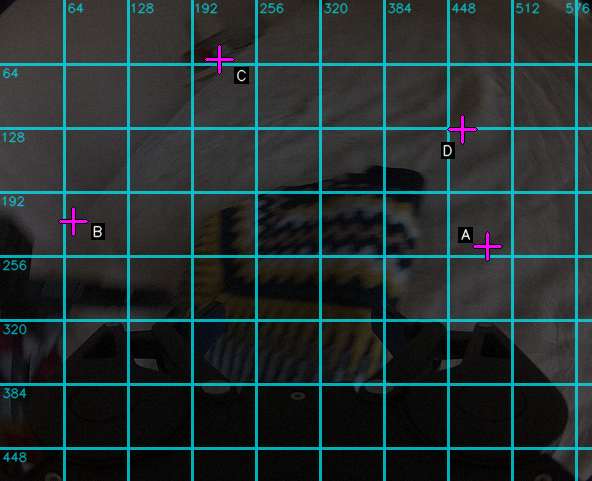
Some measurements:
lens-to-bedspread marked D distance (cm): 28
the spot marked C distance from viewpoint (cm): 137
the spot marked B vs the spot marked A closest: spot marked A
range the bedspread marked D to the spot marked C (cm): 163
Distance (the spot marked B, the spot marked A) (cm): 151
